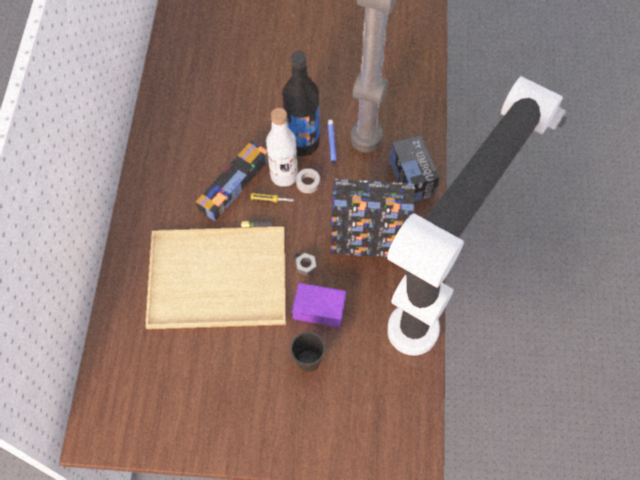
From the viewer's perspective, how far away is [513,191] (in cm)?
251.6

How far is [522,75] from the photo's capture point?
8.900 ft

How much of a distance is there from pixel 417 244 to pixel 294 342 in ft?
1.574

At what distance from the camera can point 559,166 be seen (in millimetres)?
2555

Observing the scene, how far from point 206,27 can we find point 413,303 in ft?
3.154

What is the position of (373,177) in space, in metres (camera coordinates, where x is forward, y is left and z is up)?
(1.797, -0.119, 0.139)

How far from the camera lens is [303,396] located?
1.579m

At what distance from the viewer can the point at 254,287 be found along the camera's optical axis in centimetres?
167.9

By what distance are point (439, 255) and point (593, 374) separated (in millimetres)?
1307

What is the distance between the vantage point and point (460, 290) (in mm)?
2371

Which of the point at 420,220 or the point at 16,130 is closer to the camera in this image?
the point at 420,220

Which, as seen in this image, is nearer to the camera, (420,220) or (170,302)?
(420,220)

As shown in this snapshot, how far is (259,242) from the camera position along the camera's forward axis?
172.4 centimetres

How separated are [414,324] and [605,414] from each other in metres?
0.966

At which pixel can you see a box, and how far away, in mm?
(369, 215), 1548 mm

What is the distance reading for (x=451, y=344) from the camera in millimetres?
2298

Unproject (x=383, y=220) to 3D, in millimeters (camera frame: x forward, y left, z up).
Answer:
(1563, -123, 38)

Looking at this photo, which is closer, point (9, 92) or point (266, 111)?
point (9, 92)
